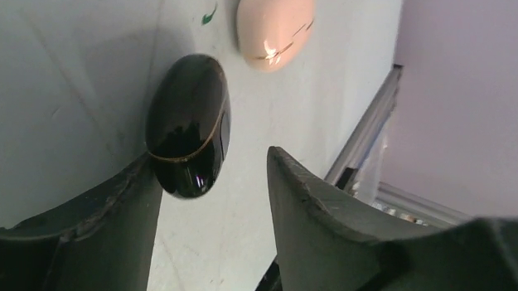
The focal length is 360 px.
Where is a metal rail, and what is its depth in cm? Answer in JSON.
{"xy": [365, 133], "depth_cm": 48.7}
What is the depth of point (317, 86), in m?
0.285
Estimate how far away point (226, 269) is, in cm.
24.8
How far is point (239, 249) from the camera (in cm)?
25.5
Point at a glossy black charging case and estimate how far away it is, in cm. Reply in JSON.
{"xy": [189, 125], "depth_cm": 11.8}
